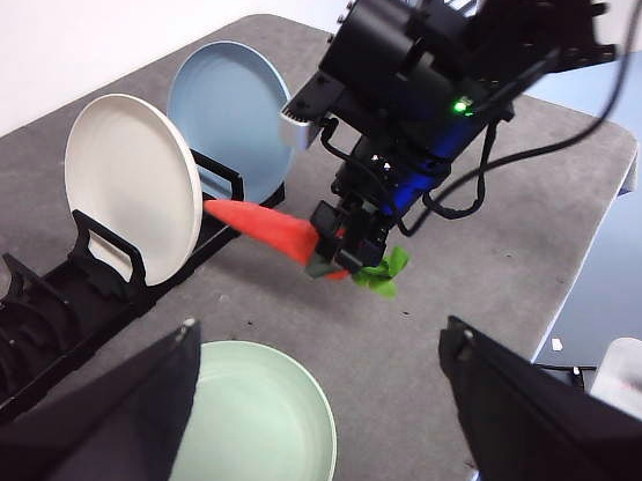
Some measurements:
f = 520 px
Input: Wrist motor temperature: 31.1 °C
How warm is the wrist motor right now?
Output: The wrist motor is at 31.1 °C.
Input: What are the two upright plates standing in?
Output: They are standing in a black dish rack.
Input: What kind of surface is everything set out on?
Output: Everything is set out on a grey tabletop.
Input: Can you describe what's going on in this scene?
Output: A black robot arm is holding an orange-red toy carrot with a green top above a grey table. A white plate and a blue plate stand in a black rack, and a pale green plate lies nearby. The dark fingers of another gripper show at the bottom of the view.
Input: The plate seen at (251, 443) is how far from the camera? Use a full sentence.
Output: The camera is separated from the plate seen at (251, 443) by 0.465 m.
